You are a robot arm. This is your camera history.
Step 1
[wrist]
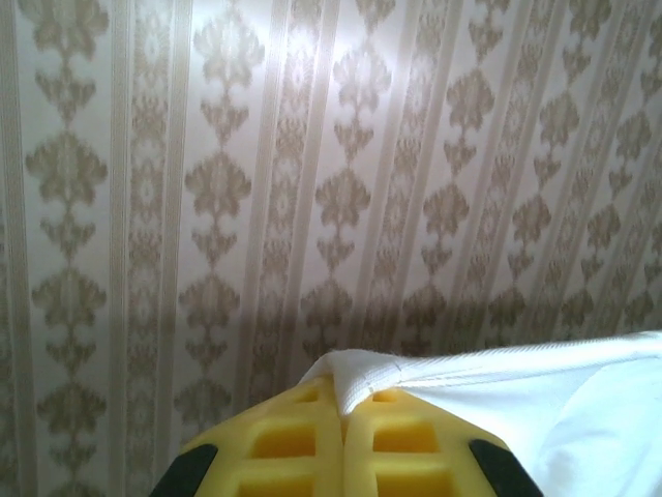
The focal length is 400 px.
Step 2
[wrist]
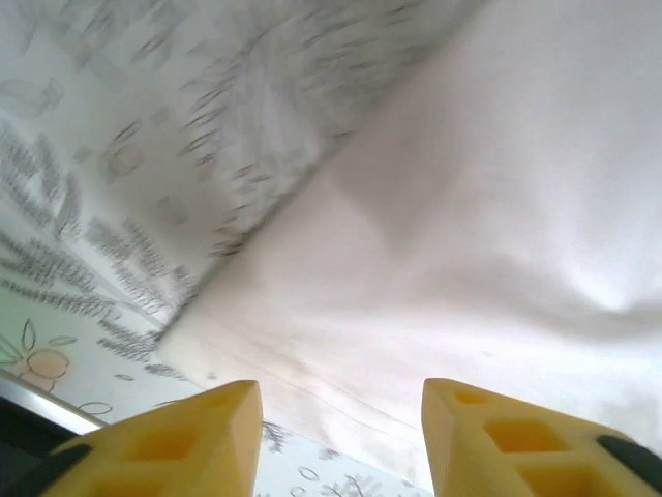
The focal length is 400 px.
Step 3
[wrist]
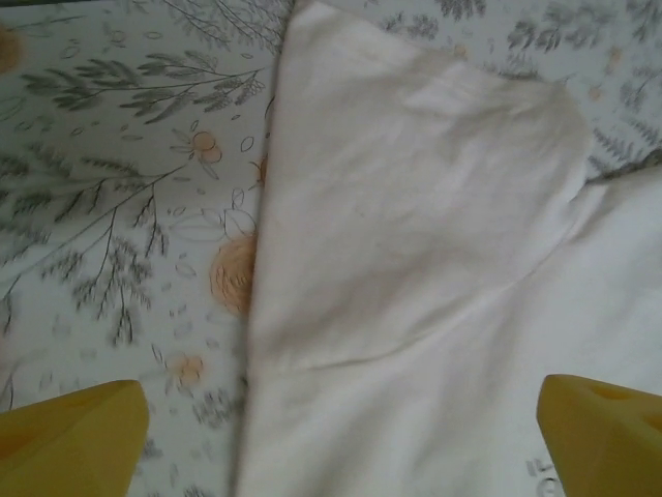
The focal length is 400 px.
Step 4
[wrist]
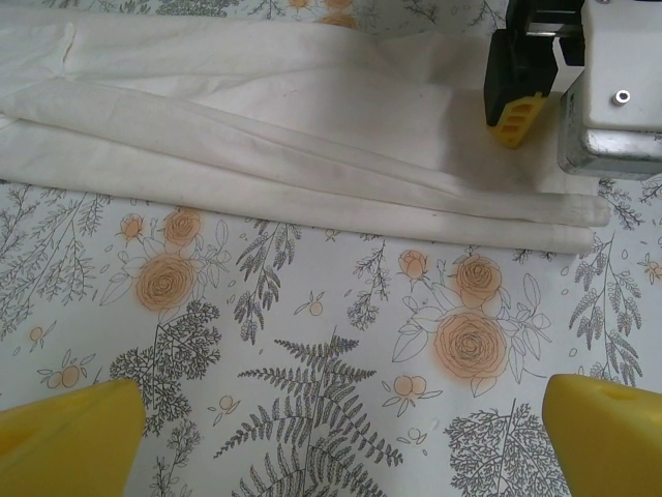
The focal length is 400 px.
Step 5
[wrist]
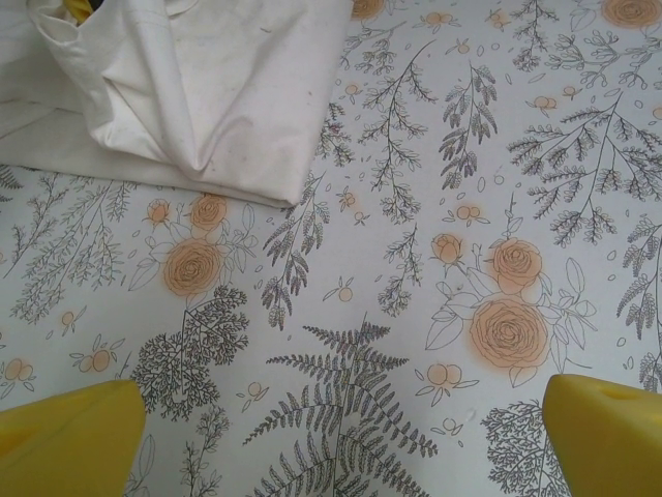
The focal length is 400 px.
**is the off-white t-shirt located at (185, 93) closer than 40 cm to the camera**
Yes.

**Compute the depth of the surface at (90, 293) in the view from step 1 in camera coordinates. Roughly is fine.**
About 42 cm.

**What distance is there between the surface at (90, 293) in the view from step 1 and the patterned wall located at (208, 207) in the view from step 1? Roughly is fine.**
About 15 cm.

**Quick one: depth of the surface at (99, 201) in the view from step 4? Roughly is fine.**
About 30 cm.

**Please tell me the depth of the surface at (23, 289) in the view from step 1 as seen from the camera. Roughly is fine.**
About 40 cm.

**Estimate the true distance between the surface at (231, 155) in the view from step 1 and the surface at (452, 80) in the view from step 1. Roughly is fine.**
About 27 cm.

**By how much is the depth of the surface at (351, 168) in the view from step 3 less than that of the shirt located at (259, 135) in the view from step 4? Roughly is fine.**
7 cm.

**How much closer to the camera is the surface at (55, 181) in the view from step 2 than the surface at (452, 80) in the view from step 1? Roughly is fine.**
37 cm.

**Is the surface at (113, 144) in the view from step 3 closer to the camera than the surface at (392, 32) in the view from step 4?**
Yes.

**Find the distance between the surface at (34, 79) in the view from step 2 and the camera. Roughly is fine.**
About 9 cm.

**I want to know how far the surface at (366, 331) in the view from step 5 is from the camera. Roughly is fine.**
About 23 cm.

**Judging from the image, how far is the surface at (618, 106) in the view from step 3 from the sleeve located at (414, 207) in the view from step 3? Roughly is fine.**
About 19 cm.

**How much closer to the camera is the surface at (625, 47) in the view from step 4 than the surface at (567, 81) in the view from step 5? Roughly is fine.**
11 cm.

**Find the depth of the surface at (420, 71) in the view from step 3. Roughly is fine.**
About 24 cm.

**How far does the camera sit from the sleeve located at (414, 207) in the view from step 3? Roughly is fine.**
About 23 cm.

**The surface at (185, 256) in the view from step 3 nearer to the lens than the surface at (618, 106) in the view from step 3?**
Yes.

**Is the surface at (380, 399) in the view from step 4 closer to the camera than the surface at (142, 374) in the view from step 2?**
No.

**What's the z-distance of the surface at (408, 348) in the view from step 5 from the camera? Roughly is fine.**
About 22 cm.

